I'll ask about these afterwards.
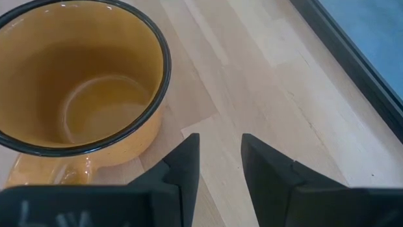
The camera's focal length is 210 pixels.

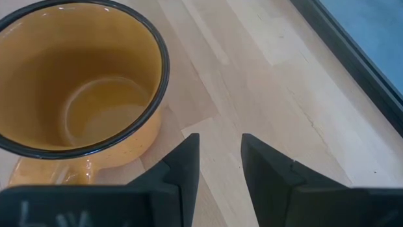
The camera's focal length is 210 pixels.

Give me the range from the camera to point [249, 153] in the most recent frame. about 3.6 inches
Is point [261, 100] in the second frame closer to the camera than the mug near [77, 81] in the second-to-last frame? no
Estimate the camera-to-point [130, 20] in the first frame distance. about 5.8 inches
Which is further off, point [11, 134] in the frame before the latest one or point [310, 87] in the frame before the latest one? point [310, 87] in the frame before the latest one
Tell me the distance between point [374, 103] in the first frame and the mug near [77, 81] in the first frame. about 13.7 inches
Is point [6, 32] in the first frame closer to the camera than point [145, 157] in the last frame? yes
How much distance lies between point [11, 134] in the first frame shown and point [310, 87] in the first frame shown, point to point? about 11.3 inches
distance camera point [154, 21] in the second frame about 10.6 inches
